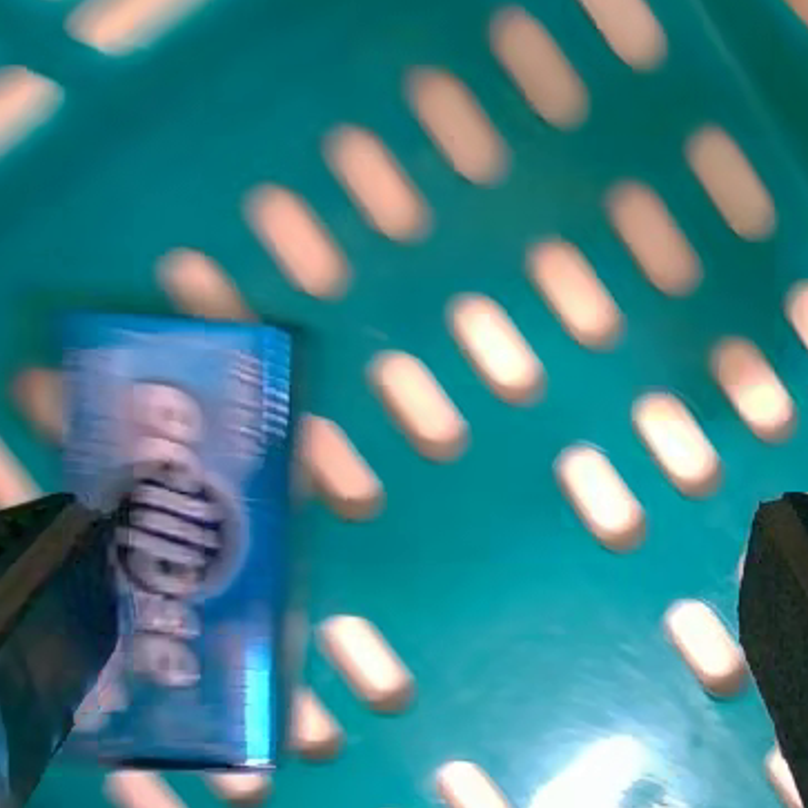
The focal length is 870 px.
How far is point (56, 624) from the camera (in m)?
0.099
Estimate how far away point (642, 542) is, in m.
0.173
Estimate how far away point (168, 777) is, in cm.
17.4
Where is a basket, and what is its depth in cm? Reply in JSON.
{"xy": [651, 228], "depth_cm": 16.5}
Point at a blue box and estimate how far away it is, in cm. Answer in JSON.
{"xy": [181, 401], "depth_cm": 14.7}
